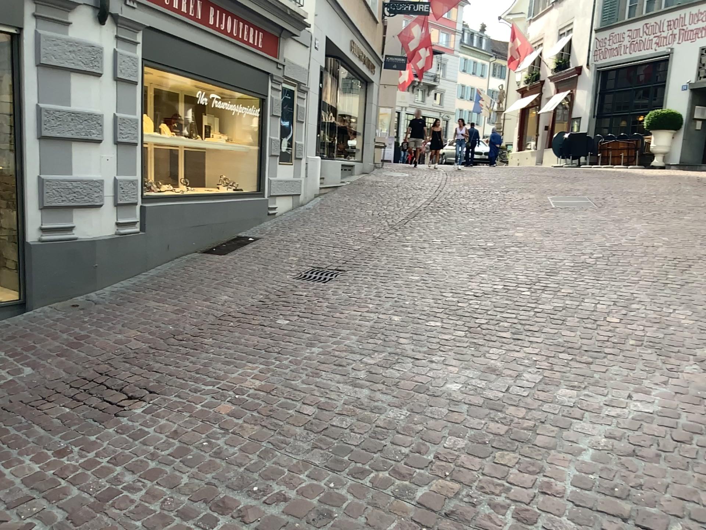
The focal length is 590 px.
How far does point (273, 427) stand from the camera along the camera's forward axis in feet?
9.25

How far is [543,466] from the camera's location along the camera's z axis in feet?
7.91

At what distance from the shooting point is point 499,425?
9.02 ft

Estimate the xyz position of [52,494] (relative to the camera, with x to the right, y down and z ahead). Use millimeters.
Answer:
(-1188, 921, 2369)

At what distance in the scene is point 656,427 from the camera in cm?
269

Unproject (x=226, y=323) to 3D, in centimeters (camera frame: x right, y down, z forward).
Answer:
(-91, 43, 441)

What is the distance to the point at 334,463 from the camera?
2496 millimetres

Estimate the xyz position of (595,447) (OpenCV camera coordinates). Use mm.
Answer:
(1074, 786, 2541)

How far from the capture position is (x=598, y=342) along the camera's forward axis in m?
3.86

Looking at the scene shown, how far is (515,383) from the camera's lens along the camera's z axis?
126 inches

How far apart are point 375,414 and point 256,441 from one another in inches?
23.4

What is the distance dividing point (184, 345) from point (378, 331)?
4.35 ft

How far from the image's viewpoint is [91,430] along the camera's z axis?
2898 millimetres

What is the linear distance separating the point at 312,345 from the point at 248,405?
880mm

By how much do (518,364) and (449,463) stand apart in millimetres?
1197

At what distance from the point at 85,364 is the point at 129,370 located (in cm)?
34

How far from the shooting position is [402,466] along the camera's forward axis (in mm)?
2453

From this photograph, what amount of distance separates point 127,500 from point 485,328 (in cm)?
268
